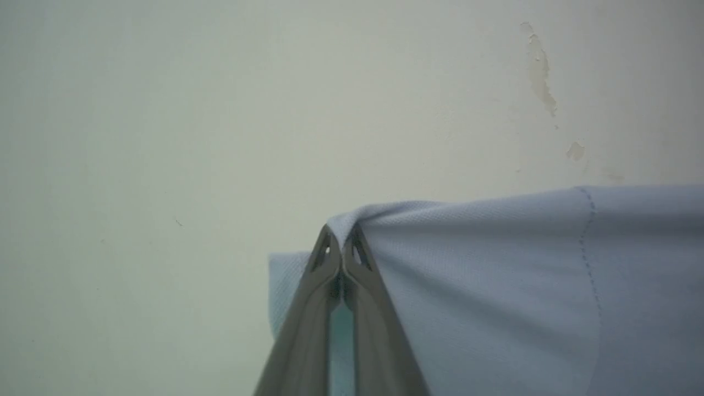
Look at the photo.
point (474, 118)–the off-white wall near (219, 109) distance: 0.311 metres
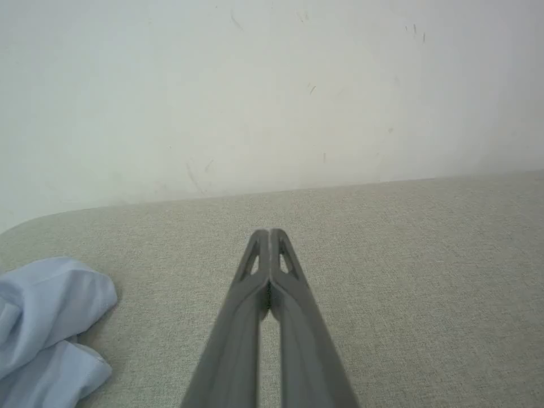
the garment near (13, 334)–point (400, 241) distance: 0.346 metres
